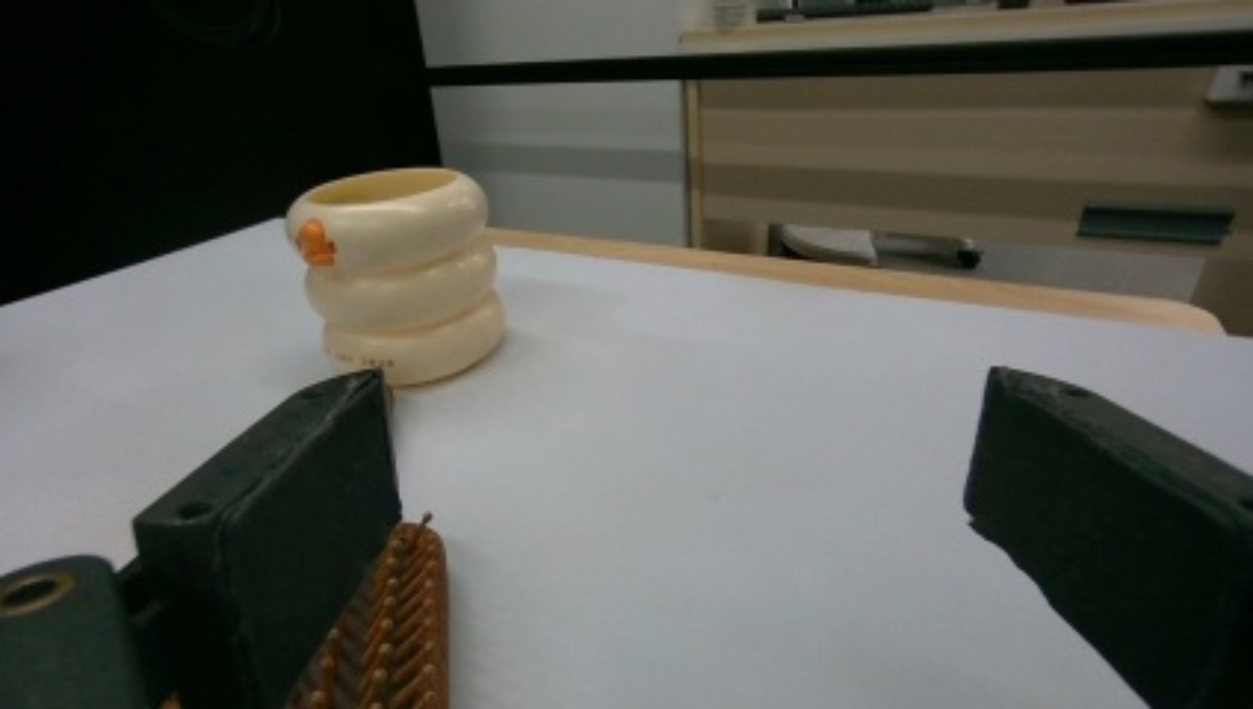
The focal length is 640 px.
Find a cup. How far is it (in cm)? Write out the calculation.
Position in the image: (397, 276)
Endpoints: (310, 293), (496, 260)
Apparent size = √((496 - 310)² + (293 - 260)²) = 189 px
Real size ≈ 9.6 cm
Depth = focal length · real size / apparent size = 640 · 9.6 / 189 = 32.5 cm
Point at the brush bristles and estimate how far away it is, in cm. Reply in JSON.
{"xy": [388, 627], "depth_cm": 17.9}
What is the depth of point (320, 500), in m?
0.073
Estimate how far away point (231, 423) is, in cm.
32.6
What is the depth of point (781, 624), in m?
0.197
